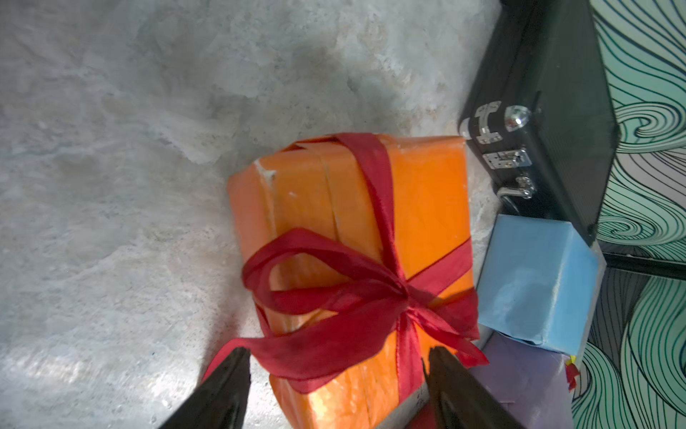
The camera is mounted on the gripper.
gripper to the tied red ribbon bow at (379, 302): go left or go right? Right.
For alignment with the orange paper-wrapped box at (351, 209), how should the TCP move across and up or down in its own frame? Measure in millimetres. 6 millimetres right and 44 millimetres up.
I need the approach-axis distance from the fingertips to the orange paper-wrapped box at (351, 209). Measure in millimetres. About 34 millimetres.
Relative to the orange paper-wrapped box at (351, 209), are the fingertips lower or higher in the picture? Lower.
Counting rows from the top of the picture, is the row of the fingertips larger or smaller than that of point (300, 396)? Smaller.
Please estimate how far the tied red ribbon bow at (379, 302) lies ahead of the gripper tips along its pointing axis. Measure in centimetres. About 2.1 centimetres.
